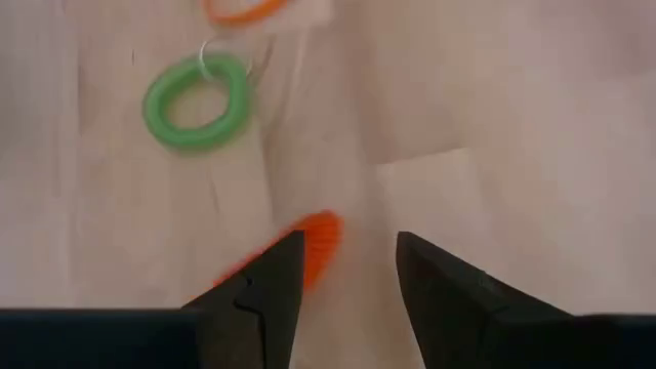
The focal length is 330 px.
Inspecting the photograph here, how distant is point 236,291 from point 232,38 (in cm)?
14.6

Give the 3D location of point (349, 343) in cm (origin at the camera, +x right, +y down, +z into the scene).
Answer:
(1.0, 6.6, 13.9)

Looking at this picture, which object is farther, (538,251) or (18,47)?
(18,47)

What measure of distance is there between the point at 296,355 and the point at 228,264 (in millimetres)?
49

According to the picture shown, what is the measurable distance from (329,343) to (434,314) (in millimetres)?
75

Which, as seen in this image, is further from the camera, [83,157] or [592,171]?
[83,157]

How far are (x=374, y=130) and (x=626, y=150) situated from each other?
0.110 meters

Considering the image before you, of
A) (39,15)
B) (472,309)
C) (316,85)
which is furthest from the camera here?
(39,15)

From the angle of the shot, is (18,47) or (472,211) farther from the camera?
(18,47)

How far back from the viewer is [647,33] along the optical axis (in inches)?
6.01

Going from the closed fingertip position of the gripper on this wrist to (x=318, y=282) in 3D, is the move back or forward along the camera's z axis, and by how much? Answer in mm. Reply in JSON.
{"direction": "forward", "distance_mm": 36}

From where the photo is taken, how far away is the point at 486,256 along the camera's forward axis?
0.462ft

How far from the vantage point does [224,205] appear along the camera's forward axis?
0.508ft

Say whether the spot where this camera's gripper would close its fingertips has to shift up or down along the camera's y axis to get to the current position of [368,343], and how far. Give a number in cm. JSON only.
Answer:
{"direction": "down", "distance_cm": 4.7}

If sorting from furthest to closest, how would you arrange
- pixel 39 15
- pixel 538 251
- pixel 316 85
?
1. pixel 39 15
2. pixel 316 85
3. pixel 538 251

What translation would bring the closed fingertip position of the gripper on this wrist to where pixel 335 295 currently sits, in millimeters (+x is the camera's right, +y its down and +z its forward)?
(-6, 28, 34)

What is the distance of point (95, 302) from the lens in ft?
0.498

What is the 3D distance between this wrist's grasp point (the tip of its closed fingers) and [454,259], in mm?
34

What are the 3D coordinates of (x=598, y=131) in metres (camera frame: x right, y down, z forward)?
(0.121, -0.025, 0.146)

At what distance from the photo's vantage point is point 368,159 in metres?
0.153

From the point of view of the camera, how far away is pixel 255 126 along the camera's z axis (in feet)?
0.527

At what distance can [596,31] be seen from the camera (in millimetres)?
155

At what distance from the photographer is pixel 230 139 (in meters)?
0.160

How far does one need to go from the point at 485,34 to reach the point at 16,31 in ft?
0.815

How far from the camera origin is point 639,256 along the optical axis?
136 mm

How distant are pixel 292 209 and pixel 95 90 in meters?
0.123

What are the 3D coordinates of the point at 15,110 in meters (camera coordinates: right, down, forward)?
(-0.163, -0.041, 0.173)
